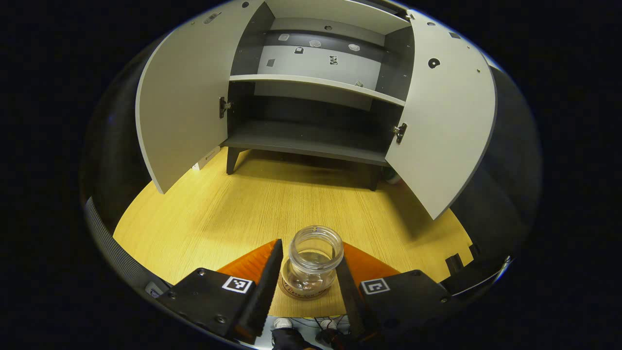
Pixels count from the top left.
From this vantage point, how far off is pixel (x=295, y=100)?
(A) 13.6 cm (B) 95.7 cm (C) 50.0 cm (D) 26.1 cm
(C) 50.0 cm

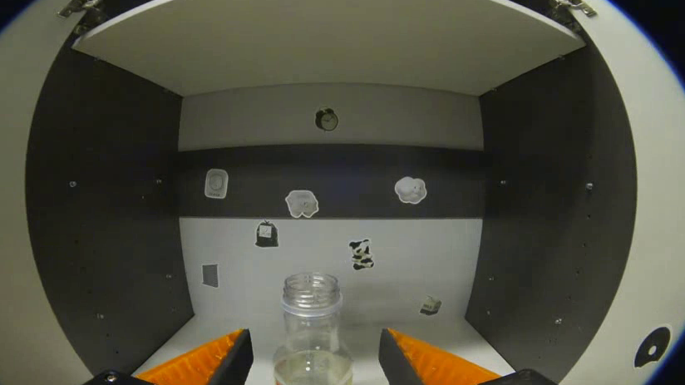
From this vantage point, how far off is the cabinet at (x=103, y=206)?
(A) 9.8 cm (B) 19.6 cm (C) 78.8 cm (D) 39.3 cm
(B) 19.6 cm

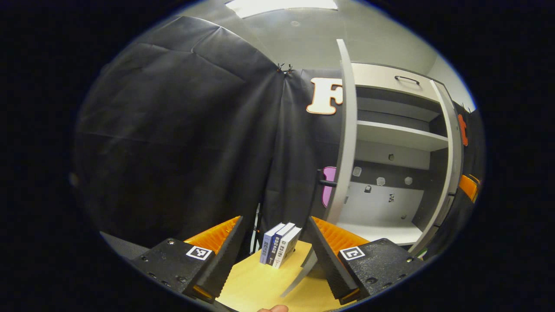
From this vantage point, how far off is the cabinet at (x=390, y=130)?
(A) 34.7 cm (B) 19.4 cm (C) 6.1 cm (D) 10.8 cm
(A) 34.7 cm

